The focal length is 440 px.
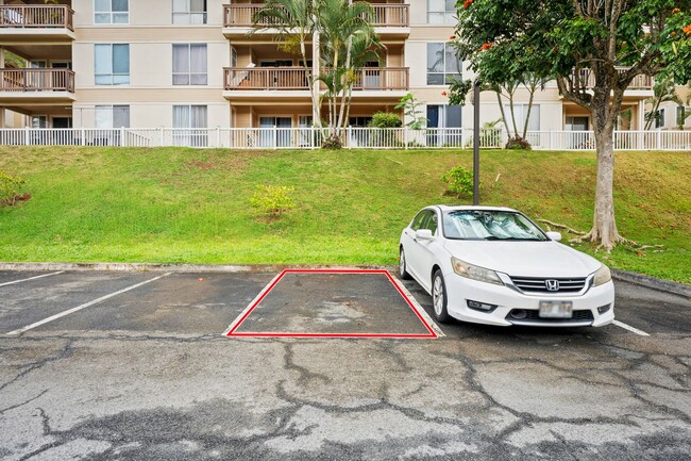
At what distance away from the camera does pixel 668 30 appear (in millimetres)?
7449

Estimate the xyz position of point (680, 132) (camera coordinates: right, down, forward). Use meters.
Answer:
(15.25, -4.45, 19.78)

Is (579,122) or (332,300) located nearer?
(332,300)

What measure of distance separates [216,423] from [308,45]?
24924 millimetres

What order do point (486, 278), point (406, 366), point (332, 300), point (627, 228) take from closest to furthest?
1. point (406, 366)
2. point (486, 278)
3. point (332, 300)
4. point (627, 228)

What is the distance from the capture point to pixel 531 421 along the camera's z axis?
2.96 m

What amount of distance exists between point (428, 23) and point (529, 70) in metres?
15.6

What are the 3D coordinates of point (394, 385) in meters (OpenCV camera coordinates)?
(0.40, 1.26, 3.53)

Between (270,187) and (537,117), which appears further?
(537,117)

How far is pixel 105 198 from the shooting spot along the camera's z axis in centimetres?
1518

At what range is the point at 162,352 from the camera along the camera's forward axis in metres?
4.29

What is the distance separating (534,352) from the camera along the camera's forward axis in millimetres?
4332

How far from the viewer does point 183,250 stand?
11.2 m

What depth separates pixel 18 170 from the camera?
57.3 feet

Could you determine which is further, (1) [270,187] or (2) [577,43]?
(1) [270,187]

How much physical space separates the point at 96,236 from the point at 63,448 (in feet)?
37.9

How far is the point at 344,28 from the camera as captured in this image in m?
18.3

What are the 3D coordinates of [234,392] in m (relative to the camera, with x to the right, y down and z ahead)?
(-0.87, 1.26, 3.40)

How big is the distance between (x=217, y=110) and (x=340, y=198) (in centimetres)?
1228

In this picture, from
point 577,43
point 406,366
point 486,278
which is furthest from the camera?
point 577,43

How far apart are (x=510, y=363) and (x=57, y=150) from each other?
70.9 ft

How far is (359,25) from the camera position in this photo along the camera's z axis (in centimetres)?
1839

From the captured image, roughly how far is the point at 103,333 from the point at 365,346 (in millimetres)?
2949
